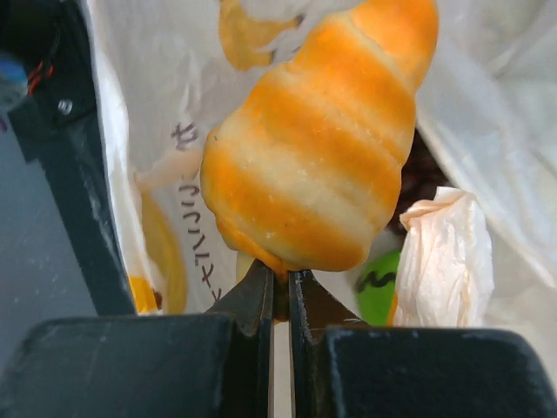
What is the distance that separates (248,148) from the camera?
0.108 meters

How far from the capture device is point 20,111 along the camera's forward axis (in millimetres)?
391

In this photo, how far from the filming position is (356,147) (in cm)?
10.5

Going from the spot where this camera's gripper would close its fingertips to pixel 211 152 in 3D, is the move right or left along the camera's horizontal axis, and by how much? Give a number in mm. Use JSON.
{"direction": "left", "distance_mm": 23}

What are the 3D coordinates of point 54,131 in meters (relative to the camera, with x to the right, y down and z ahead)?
(-0.261, -0.094, 0.383)

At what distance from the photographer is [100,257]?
1.238 feet

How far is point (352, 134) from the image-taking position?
10.4cm

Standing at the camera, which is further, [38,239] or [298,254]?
[38,239]

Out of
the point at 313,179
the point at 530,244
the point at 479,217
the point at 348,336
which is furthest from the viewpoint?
the point at 530,244

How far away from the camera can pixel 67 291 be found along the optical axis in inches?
15.28

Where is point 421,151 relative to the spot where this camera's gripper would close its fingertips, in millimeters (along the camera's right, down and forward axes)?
(120, -72, 148)

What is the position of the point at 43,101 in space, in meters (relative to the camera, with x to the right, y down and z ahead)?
(-0.274, -0.128, 0.382)

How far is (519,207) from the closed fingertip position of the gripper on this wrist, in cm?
25.8

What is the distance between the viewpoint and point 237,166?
10.7 cm

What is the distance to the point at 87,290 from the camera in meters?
0.383

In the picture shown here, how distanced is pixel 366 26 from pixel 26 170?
1.421ft

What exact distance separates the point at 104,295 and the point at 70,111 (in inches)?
8.17

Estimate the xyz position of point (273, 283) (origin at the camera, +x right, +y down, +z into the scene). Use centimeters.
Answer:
(-0.4, 2.2, 10.8)

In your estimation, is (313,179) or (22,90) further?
(22,90)

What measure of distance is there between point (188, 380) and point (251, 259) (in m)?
0.093

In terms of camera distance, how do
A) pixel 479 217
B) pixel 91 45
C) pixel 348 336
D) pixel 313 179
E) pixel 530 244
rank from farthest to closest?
pixel 91 45
pixel 530 244
pixel 479 217
pixel 313 179
pixel 348 336

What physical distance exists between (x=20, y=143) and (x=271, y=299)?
44.0 centimetres

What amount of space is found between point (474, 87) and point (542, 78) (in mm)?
53

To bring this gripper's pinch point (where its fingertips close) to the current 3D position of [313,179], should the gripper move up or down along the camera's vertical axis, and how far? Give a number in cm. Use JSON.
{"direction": "up", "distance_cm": 2.8}

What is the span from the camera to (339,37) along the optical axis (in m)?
0.106

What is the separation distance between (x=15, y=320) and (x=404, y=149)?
48.7 centimetres

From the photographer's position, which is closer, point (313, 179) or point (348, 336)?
point (348, 336)
